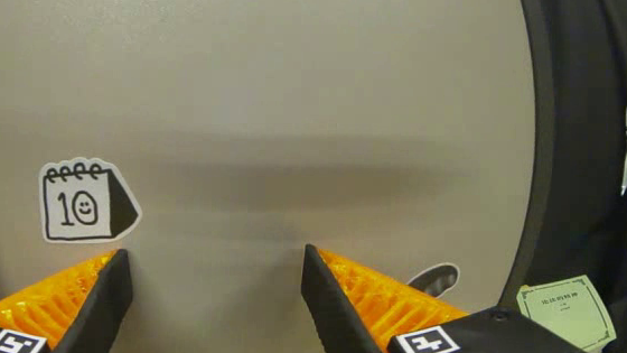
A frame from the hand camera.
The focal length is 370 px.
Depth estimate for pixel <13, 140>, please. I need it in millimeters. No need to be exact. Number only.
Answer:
107
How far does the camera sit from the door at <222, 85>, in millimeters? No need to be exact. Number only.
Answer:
133
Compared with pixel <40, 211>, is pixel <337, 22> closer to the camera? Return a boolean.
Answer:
False
